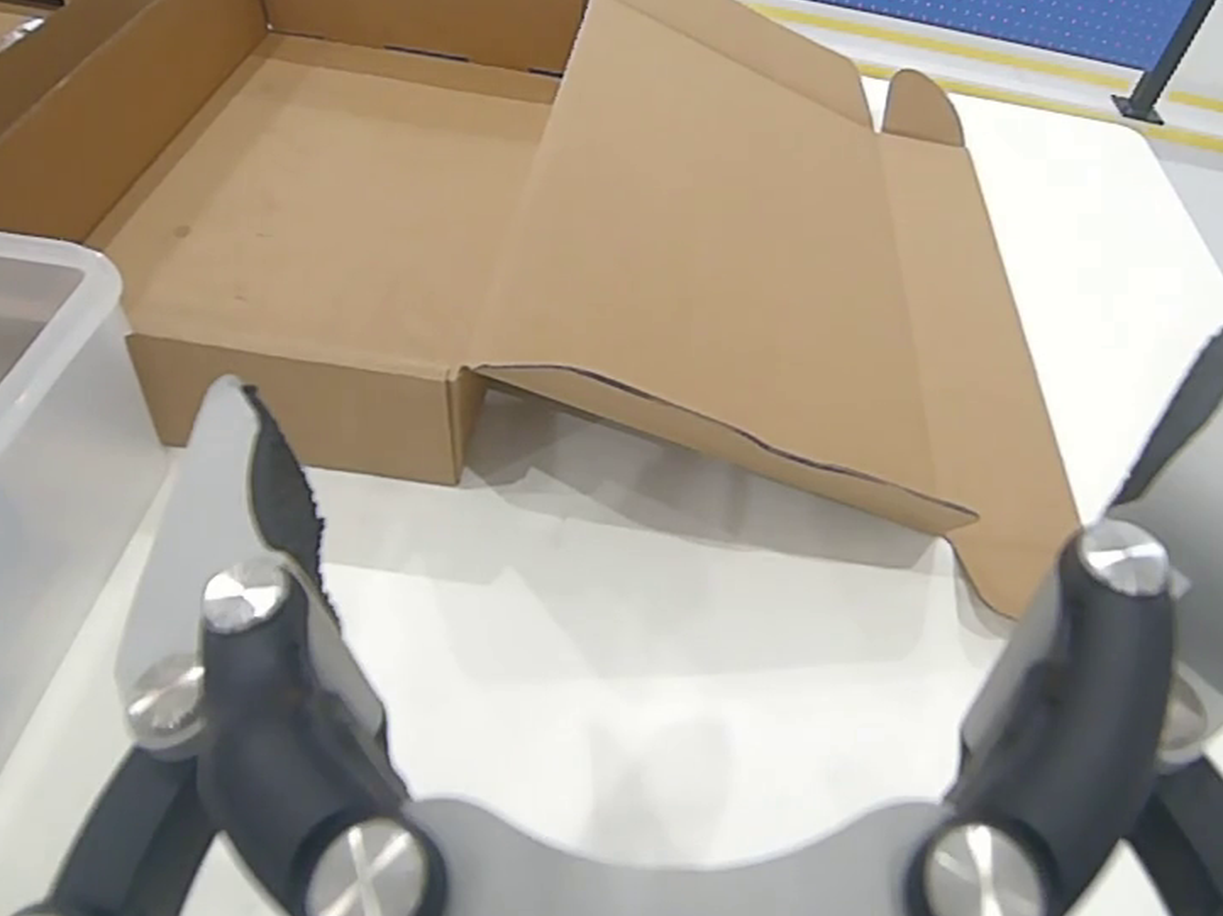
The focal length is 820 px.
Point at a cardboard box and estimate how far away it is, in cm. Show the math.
Position in the image: (344, 187)
Opposite edges: (20, 122), (1019, 325)
Span in pixels = √((1019 - 20)² + (325 - 122)²) = 1019 px
Real span ≈ 48.4 cm
Distance from the camera = focal length × real span / span in pixels = 820 × 48.4 / 1019 = 38.9 cm
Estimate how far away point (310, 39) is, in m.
0.518
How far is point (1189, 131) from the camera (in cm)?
245.1
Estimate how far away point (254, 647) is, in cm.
7.4
